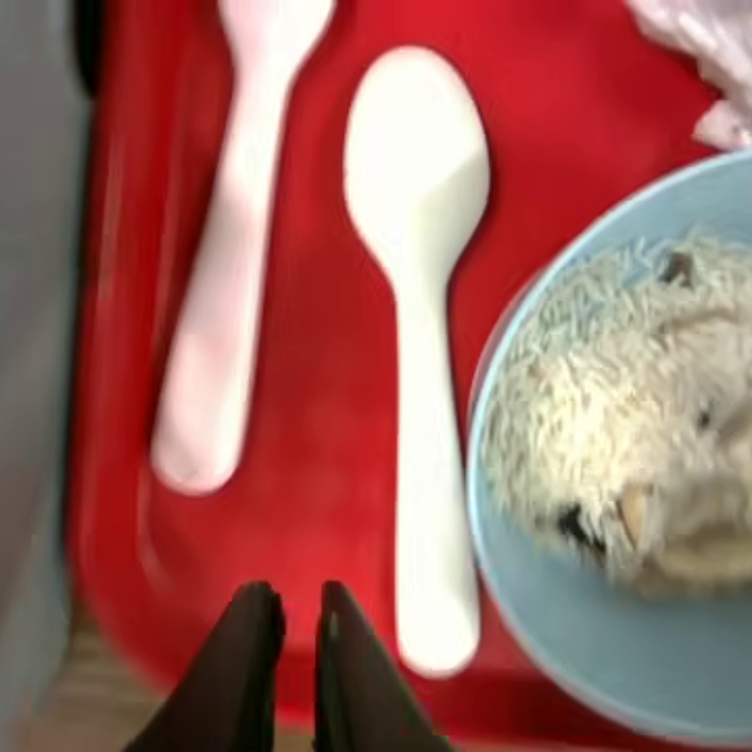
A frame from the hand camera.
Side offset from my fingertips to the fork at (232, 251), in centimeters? left by 1.6 cm
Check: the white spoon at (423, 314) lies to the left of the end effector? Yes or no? no
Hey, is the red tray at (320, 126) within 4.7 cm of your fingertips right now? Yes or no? no
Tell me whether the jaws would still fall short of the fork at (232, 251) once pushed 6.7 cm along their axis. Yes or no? yes
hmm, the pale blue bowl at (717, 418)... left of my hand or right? right
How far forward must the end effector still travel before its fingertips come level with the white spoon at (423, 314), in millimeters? approx. 87 mm
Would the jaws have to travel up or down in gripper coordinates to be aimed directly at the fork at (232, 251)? up
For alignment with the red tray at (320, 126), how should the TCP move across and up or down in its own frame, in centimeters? right by 0.5 cm, up by 5.5 cm
